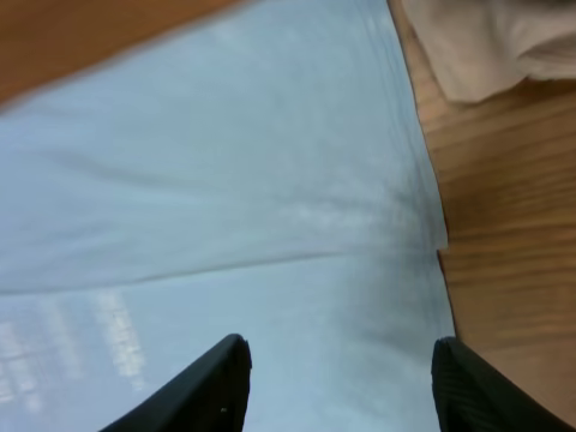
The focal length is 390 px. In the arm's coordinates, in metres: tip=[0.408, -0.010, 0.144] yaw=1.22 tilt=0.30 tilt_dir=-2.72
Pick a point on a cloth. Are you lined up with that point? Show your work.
Cloth: pixel (469, 25)
Spot straight below the gripper: (392, 218)
Error right in the picture ~ 0.034 m
Error up in the picture ~ 0.097 m
Picture right, in the arm's axes = (cos(yaw), sin(yaw)) = (cos(1.22), sin(1.22)) = (0.344, 0.939)
Picture up, in the arm's axes = (-sin(yaw), cos(yaw)) = (-0.939, 0.344)
Move = error right * picture right + error up * picture up = 0.034 * (0.344, 0.939) + 0.097 * (-0.939, 0.344) = (-0.079, 0.065) m
Goal = tip + move = (0.408, -0.010) + (-0.079, 0.065) = (0.329, 0.055) m
Length of the move = sqrt((-0.079)**2 + 0.065**2) = 0.102 m
Lined up (within 0.02 m)? 0.102 >= 0.02, so no
